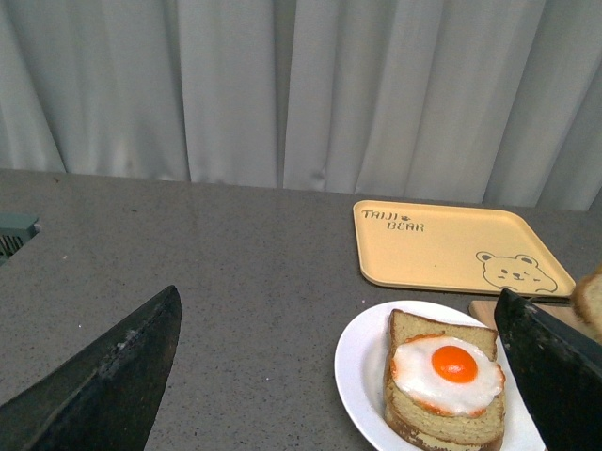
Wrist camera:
Which is more near to the fingers, the slice located at (431, 431) or the plate located at (360, 352)?
=> The nearer one: the slice.
